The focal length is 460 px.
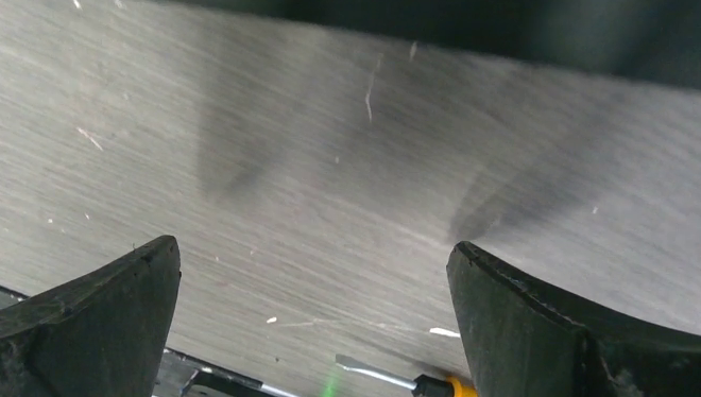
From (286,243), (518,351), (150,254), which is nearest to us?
(518,351)

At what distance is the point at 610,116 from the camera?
11.1 centimetres

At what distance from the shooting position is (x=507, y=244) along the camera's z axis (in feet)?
0.503

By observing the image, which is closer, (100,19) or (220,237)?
(100,19)

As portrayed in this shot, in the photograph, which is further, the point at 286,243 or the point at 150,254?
the point at 286,243

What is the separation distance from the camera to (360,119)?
0.406 ft

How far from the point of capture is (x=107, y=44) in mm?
117

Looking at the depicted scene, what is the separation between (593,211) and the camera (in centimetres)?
13.6

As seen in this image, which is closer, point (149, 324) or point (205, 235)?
point (149, 324)

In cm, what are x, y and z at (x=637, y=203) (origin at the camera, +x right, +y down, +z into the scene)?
(7.9, 0.1, 13.1)

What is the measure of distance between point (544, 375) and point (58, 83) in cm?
14.6

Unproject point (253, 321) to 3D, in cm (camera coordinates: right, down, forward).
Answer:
(-5.0, 6.3, 23.4)

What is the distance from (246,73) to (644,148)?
0.101 metres

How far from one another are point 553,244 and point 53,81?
0.161 metres

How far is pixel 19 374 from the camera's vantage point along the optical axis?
0.222ft

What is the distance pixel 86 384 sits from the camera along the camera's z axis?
8.8 centimetres

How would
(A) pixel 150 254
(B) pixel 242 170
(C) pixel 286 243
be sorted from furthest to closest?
1. (C) pixel 286 243
2. (B) pixel 242 170
3. (A) pixel 150 254

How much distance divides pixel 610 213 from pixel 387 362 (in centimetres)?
14.7

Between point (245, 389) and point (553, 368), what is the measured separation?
10.95 inches

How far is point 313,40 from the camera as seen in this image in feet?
0.354

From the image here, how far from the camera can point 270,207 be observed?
0.522 ft

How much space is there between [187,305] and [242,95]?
149 mm

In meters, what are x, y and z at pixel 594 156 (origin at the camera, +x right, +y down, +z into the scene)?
(0.062, -0.011, 0.121)
